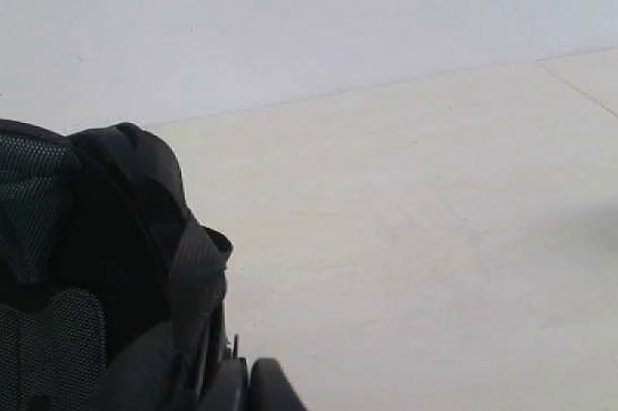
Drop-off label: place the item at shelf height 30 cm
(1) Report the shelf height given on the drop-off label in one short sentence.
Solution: The shelf height given is 30 cm.
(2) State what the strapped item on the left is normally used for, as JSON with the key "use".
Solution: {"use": "carrying belongings"}
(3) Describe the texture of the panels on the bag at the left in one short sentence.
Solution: The panels have a fine mesh texture.
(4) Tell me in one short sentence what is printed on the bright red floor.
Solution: The floor isn't bright red; it's a pale cream colour, with no print visible on it.
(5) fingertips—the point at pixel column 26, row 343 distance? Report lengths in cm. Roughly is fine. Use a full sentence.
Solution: The fingertips are 22cm from the point at pixel column 26, row 343.
